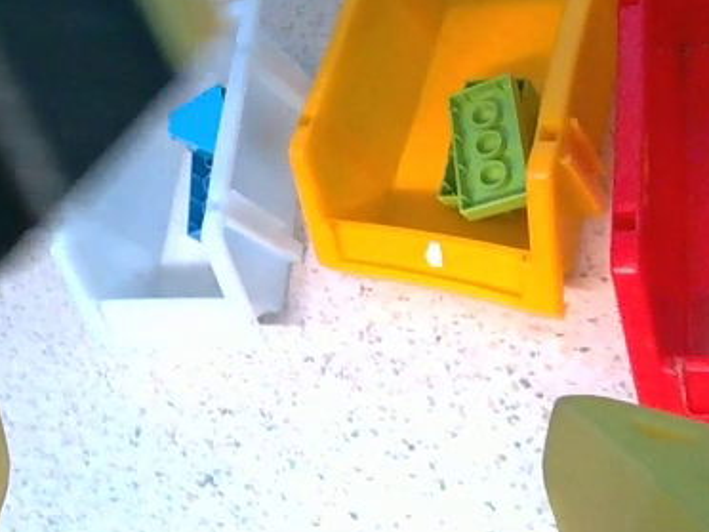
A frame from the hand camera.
To approach the blue brick at pixel <195, 126> from its side facing toward the gripper, should you come in from the right or left, in the camera's view? Right.
If a grasp were aimed at the exact centre of this view, on which side of the white bin at pixel <126, 262> would the gripper close, left or right? Right.
Would it be wrong to say the part of the white bin at pixel <126, 262> is in the right half of the picture? Yes.
